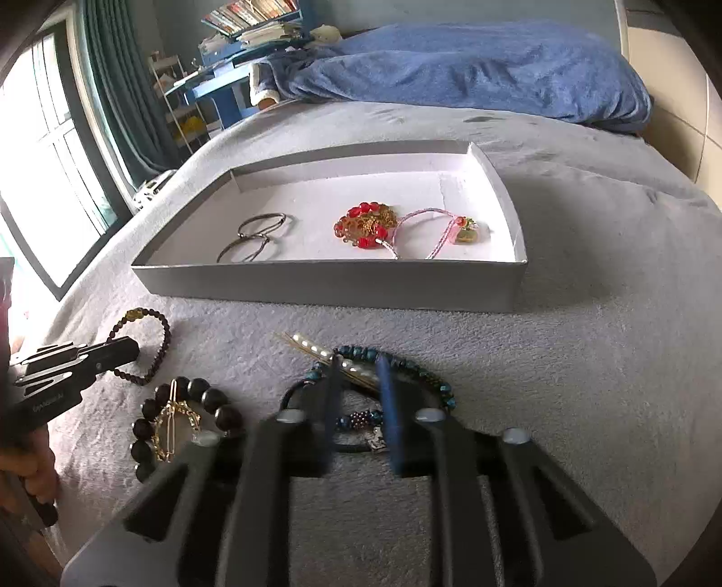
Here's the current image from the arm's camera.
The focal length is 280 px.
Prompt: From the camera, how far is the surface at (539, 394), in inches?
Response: Depth: 4.1 inches.

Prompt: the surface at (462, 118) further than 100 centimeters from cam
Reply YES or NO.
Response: NO

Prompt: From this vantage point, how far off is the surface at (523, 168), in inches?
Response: Depth: 10.4 inches.

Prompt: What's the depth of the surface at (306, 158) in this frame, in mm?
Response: That's 280 millimeters.

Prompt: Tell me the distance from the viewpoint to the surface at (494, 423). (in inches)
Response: The depth is 4.0 inches.

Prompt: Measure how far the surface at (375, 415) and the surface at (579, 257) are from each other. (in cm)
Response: It comes to 18.2 centimeters.

